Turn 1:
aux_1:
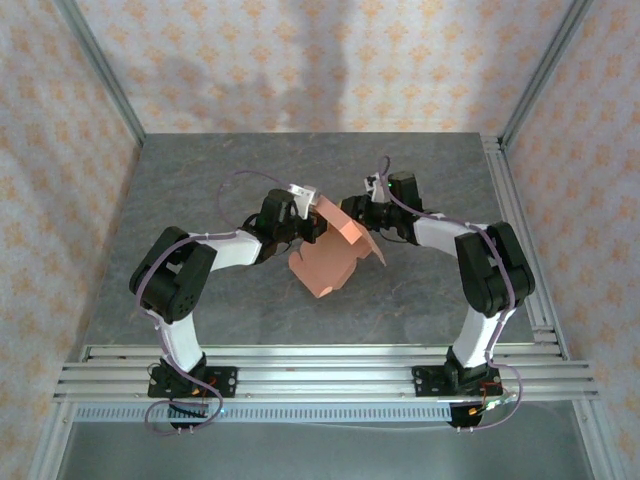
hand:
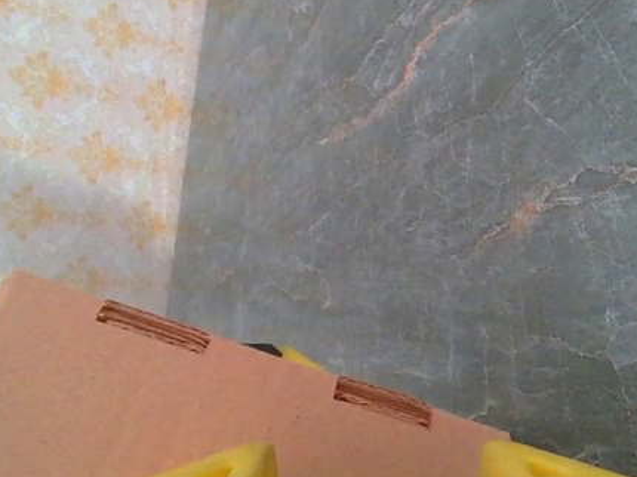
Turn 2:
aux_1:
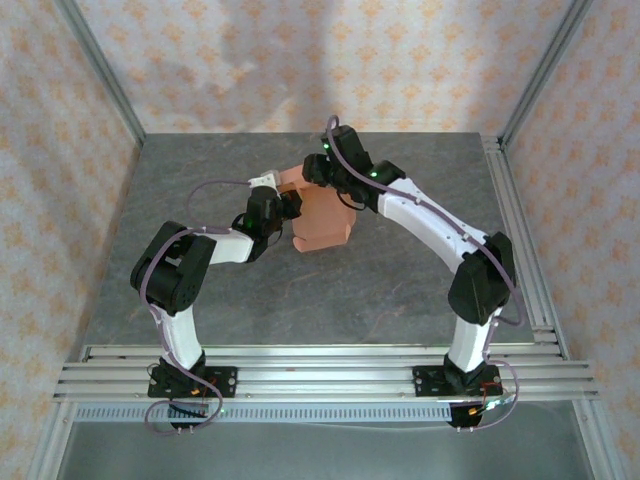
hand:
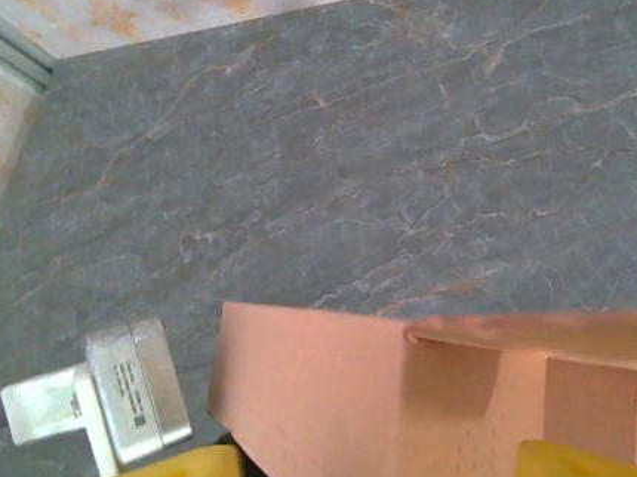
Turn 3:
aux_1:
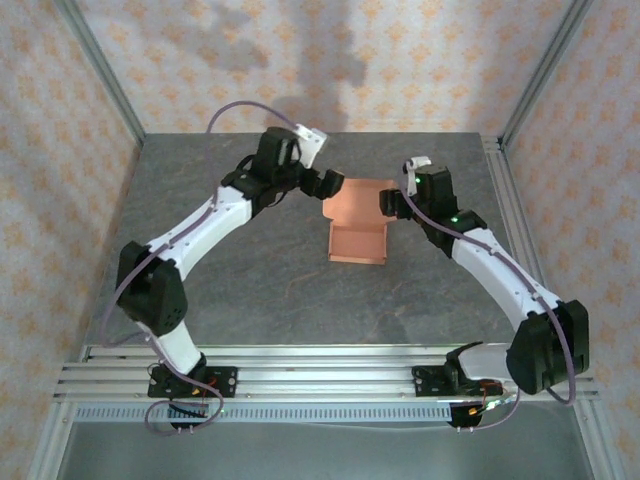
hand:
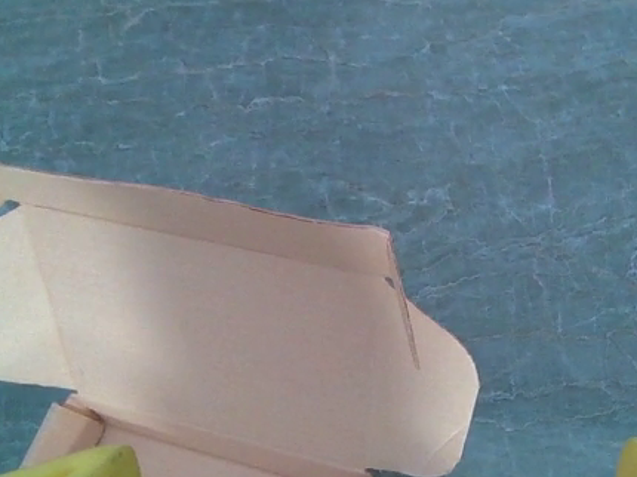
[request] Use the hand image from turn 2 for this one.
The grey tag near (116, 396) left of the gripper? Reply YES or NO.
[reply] YES.
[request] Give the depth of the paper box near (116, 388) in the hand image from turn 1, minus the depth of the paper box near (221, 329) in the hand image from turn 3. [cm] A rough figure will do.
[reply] -12cm.
